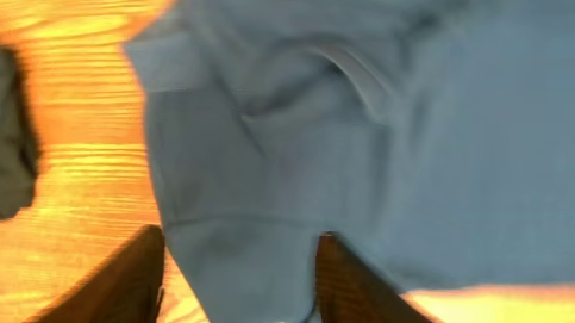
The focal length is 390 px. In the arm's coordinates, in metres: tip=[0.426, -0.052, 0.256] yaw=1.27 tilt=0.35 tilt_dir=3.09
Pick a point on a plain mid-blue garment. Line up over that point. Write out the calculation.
Plain mid-blue garment: pixel (377, 60)
Where the gripper would land: (267, 112)
Error right in the picture ~ 0.096 m
Error up in the picture ~ 0.049 m
Picture right, in the arm's axes = (cos(yaw), sin(yaw)) = (cos(1.27), sin(1.27)) = (0.296, 0.955)
Picture up, in the arm's axes = (-sin(yaw), cos(yaw)) = (-0.955, 0.296)
Move = error right * picture right + error up * picture up = 0.096 * (0.296, 0.955) + 0.049 * (-0.955, 0.296) = (-0.018, 0.106) m
Goal = tip + move = (0.426, -0.052) + (-0.018, 0.106) = (0.408, 0.054) m
Distance to move = sqrt((-0.018)**2 + 0.106**2) = 0.108 m
Already lined up (within 0.02 m)? 0.108 >= 0.02, so no
